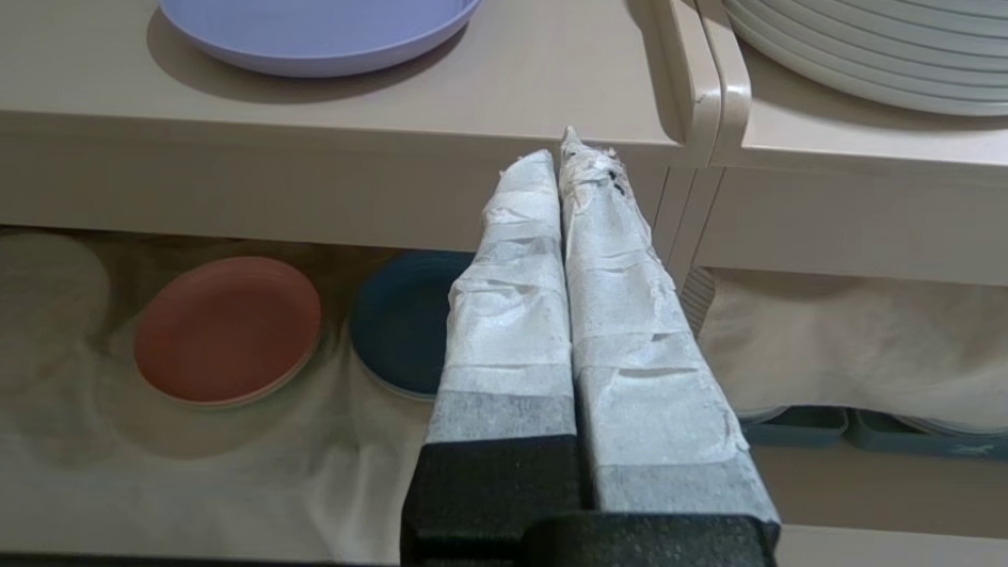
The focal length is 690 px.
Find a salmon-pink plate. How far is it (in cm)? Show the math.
Pixel: (229, 323)
Edges: (137, 331), (319, 331)
Size in the image = 319 - 137 = 182 px
Physical size ~ 19.4 cm
Depth = focal length * physical size / size in the image = 690 * 19.4 / 182 = 73.5 cm
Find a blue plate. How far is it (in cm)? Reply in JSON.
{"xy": [400, 307], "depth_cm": 74.7}
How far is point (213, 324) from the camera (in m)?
0.737
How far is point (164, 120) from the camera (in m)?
0.346
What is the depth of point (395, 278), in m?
0.762
